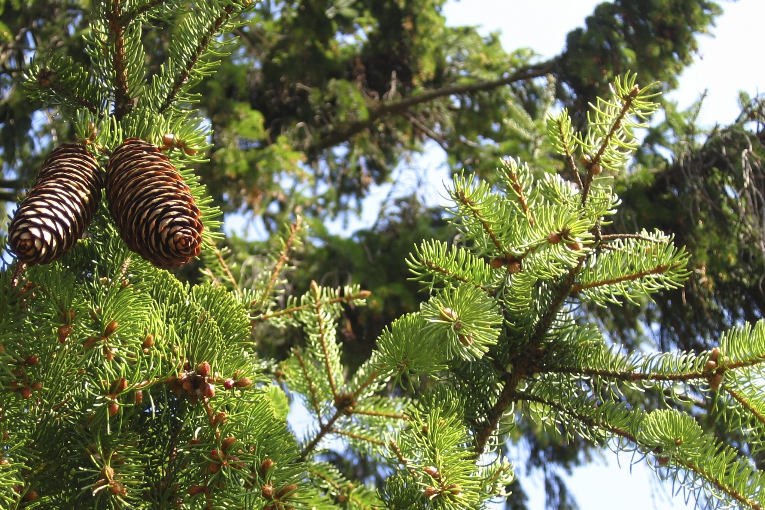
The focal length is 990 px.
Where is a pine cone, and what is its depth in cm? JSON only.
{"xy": [152, 204], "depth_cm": 58.9}
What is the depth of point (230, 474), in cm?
59.7
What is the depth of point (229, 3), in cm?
63.8
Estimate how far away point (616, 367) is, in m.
0.639
